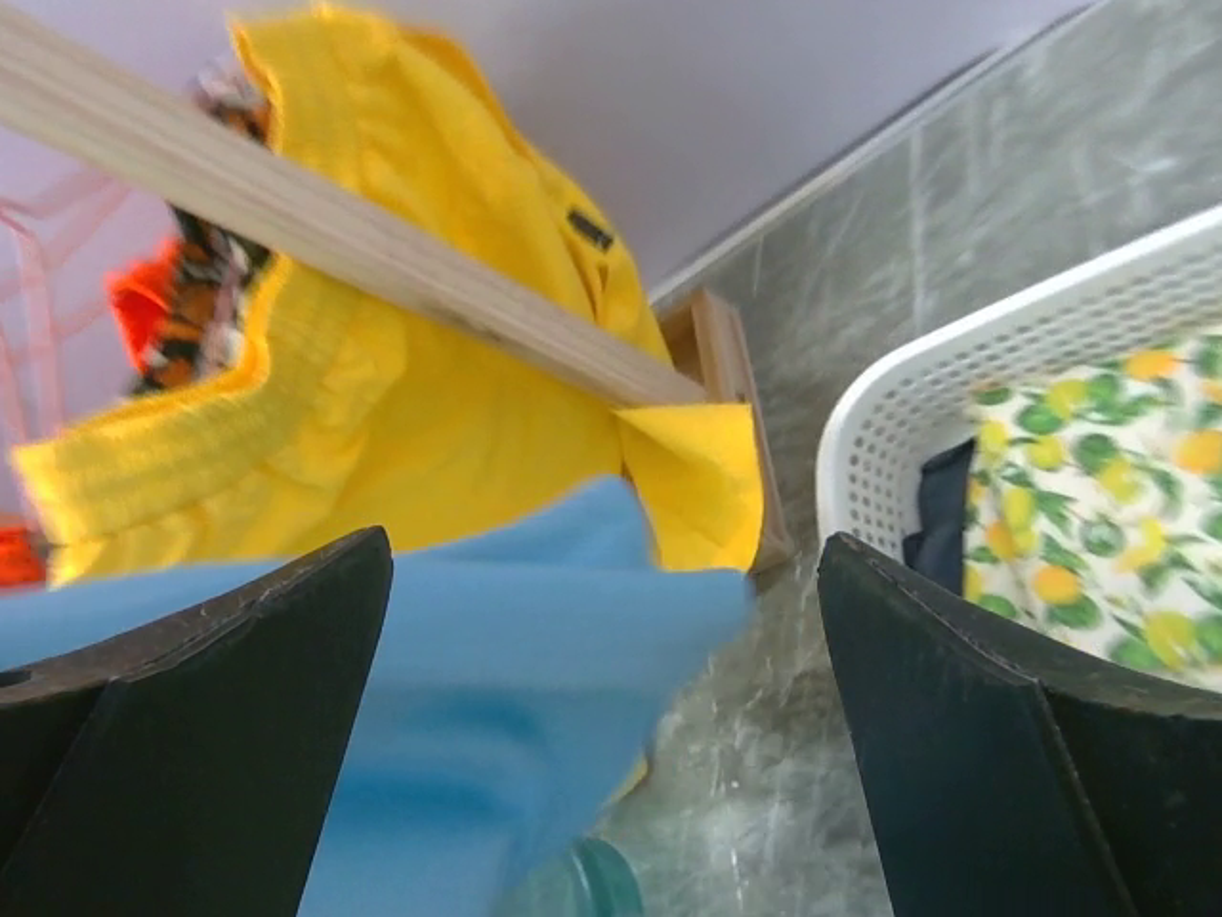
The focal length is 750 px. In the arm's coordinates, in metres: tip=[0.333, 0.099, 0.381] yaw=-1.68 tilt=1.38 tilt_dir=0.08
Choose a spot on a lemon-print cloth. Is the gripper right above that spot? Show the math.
Lemon-print cloth: pixel (1093, 539)
Going straight down, the gripper lands at: (1122, 700)
Offset right in the image ~ 0.015 m (measured parallel to the ground, though from here the point appears left of the landing spot)
Offset up in the image ~ 0.075 m
Image right, in the arm's axes = (cos(yaw), sin(yaw)) = (cos(-1.68), sin(-1.68)) = (-0.109, -0.994)
Image up, in the arm's axes = (-sin(yaw), cos(yaw)) = (0.994, -0.109)
Move = offset right * image right + offset up * image up = 0.015 * (-0.109, -0.994) + 0.075 * (0.994, -0.109) = (0.073, -0.023) m
New position = tip + move = (0.333, 0.099) + (0.073, -0.023) = (0.406, 0.076) m
Distance to move = sqrt(0.073**2 + (-0.023)**2) = 0.077 m
Lined up (within 0.02 m)? 0.077 >= 0.02, so no
